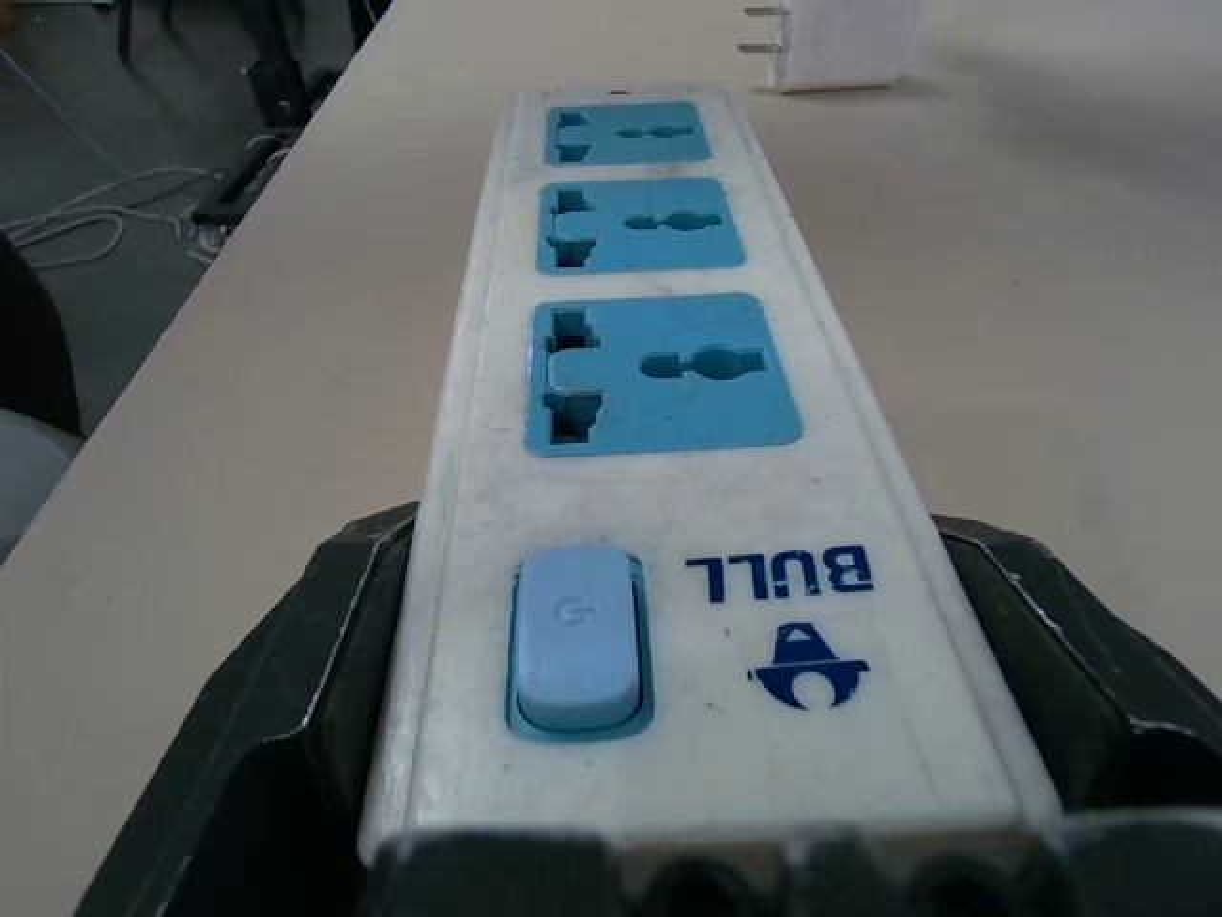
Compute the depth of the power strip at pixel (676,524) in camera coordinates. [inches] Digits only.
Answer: 2.9
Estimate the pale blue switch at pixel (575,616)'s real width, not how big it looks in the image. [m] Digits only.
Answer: 0.010
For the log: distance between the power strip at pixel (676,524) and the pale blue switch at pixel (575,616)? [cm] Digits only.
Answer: 1.6
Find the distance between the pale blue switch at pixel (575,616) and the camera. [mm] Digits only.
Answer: 64
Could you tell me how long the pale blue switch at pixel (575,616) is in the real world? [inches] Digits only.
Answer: 0.6
